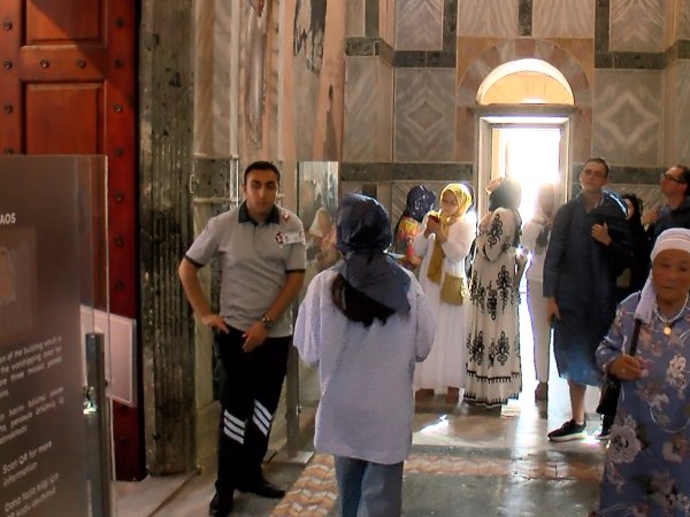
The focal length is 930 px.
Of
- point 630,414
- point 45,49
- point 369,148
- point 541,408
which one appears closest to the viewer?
point 630,414

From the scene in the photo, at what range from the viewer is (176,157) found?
4912 millimetres

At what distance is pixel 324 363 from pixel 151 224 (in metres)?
1.88

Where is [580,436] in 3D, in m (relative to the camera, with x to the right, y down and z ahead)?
(1.48, 1.12, 5.76)

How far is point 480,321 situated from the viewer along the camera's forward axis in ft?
20.9

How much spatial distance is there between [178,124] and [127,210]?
518mm

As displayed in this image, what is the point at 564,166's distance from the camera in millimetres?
11000

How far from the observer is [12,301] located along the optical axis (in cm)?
192

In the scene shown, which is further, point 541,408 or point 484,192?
point 484,192

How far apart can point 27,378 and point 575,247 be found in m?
4.06

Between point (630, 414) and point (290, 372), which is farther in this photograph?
point (290, 372)

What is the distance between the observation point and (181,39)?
493cm

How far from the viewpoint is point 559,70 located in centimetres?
1059

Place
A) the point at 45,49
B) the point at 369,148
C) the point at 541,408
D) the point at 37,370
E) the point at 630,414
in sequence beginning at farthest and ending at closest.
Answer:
the point at 369,148, the point at 541,408, the point at 45,49, the point at 630,414, the point at 37,370

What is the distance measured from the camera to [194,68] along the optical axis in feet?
16.4

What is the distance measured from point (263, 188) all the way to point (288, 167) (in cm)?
204

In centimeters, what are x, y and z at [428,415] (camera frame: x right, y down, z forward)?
(57, 108, 639)

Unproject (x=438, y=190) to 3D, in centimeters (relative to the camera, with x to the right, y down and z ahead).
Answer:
(110, -80, 1086)

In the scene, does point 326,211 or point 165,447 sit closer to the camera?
point 165,447

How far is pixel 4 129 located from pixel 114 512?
3.19 m

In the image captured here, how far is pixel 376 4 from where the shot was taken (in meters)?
10.0

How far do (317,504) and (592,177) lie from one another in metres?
2.43

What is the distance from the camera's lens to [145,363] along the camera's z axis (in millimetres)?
4991
